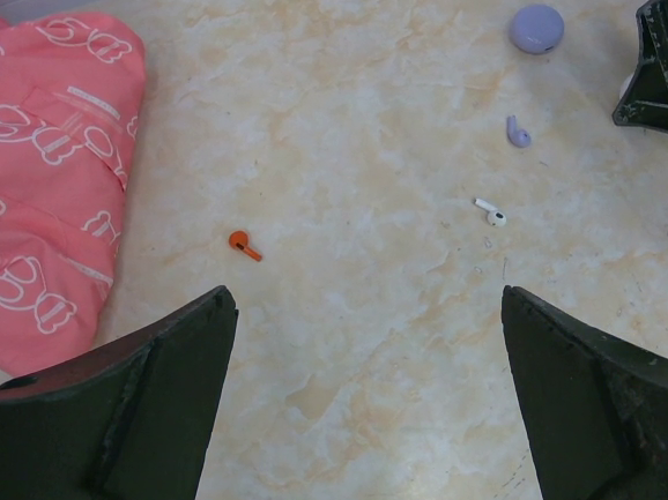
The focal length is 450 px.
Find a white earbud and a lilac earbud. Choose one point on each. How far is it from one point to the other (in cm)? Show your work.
White earbud: at (490, 210), depth ≈ 38.5 cm
Lilac earbud: at (518, 133), depth ≈ 40.0 cm
Gap across the image ≈ 7.6 cm
Depth gap = 40.0 − 38.5 = 1.5 cm
Straight-line distance = √(gap across the image² + depth gap²) = √(7.6² + 1.5²) = 7.7 cm
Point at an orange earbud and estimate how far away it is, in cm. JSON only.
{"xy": [243, 245], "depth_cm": 37.8}
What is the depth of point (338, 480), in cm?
32.9
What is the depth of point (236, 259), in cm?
38.2
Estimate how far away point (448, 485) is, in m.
0.33
